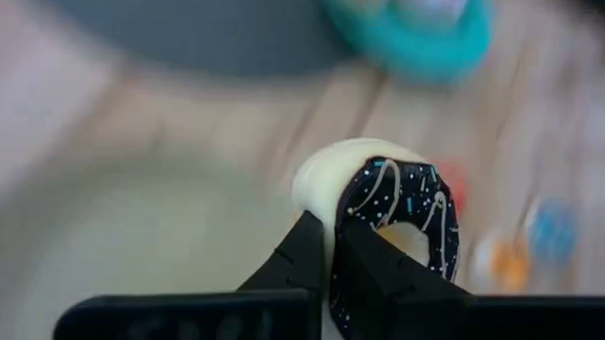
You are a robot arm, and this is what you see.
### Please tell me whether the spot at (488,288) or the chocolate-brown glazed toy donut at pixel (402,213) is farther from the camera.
The more distant is the spot at (488,288).

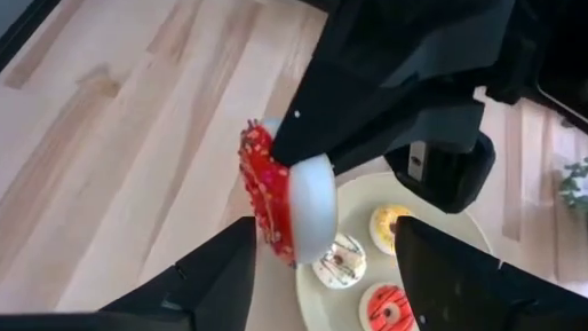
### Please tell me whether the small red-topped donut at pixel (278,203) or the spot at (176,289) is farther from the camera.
The more distant is the small red-topped donut at pixel (278,203).

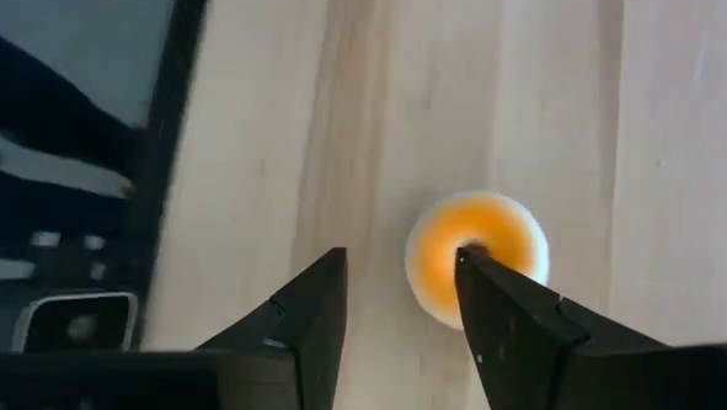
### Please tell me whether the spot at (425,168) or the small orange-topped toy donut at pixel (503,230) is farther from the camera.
The more distant is the spot at (425,168).

